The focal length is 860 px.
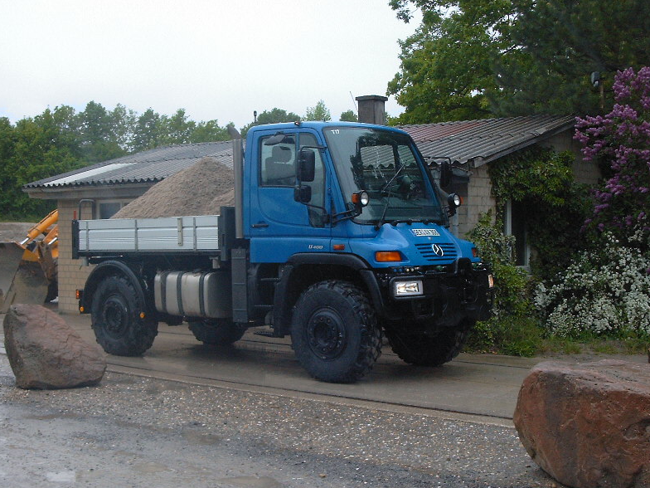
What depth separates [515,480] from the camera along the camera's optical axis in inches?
239

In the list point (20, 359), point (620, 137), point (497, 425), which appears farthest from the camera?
point (620, 137)

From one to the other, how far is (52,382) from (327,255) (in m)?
3.39

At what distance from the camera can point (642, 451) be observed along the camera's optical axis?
5.46 m

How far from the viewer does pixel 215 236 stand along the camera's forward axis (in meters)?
11.1

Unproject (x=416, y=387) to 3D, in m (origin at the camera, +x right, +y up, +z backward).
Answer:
(1.04, -1.63, -9.84)

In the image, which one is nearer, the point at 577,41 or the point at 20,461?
the point at 20,461

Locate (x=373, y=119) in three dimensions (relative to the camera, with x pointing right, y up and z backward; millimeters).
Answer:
(912, 2338, -16323)

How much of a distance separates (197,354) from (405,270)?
4.44 m

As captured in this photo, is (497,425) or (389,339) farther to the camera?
(389,339)

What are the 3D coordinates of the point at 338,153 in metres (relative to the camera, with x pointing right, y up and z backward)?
(0.16, 1.06, -10.13)

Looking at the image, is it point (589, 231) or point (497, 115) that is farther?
point (497, 115)

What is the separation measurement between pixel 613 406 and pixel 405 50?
27616mm

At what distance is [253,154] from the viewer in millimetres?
10730

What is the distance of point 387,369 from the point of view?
1121cm

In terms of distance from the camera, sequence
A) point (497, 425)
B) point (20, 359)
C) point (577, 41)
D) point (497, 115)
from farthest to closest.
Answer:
point (497, 115) > point (577, 41) > point (20, 359) > point (497, 425)

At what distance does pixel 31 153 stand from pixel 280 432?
2205 inches

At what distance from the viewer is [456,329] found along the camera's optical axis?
10918mm

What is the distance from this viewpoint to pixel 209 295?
1118 cm

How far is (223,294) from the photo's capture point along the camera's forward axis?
11299mm

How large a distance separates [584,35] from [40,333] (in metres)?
12.4

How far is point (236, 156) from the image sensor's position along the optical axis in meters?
10.9

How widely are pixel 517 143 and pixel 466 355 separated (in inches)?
151
